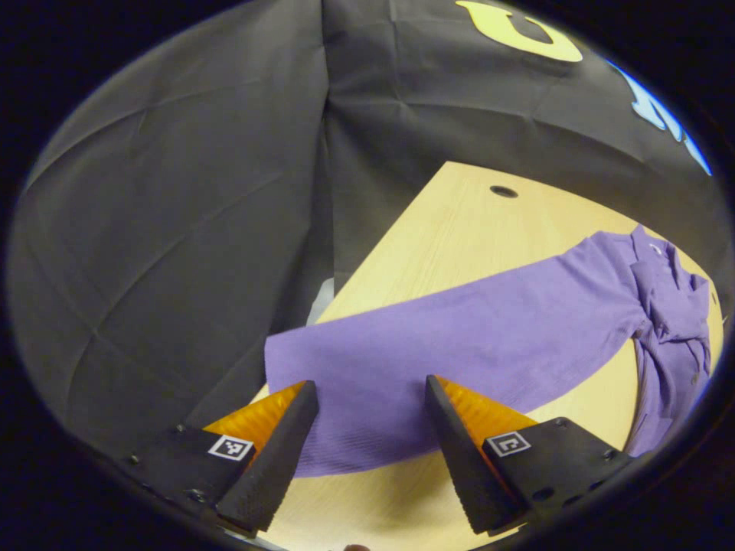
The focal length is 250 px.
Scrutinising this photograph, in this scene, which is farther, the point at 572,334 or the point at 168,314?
the point at 168,314

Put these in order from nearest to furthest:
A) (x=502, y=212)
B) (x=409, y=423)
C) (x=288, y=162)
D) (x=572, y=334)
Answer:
(x=409, y=423) → (x=572, y=334) → (x=502, y=212) → (x=288, y=162)

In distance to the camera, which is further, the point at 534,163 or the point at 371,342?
the point at 534,163

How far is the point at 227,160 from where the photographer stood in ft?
1.441

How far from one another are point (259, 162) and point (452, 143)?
1.734 ft

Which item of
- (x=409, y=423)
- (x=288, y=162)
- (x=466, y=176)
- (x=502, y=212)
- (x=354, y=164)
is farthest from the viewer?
(x=354, y=164)

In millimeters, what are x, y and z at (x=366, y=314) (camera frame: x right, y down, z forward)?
(-1, 36, 192)

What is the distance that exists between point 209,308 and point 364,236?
63.3 centimetres

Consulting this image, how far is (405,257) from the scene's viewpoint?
0.812 ft

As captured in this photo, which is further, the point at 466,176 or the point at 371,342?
the point at 466,176

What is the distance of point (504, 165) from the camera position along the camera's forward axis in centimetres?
52.1

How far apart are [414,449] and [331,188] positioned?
0.870 meters

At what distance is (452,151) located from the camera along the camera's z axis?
1.896ft

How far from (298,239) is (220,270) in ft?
0.956

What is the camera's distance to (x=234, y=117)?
1.317 ft

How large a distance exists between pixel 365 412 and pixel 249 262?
0.566 m

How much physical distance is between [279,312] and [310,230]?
322mm

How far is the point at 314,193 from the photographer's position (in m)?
0.747

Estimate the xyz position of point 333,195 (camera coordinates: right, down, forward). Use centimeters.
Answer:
(-12.6, -33.5, 84.4)

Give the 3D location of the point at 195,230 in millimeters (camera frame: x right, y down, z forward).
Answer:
(-376, -113, 426)

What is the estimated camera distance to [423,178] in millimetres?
687

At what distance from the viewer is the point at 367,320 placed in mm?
187

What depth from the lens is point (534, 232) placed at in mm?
293
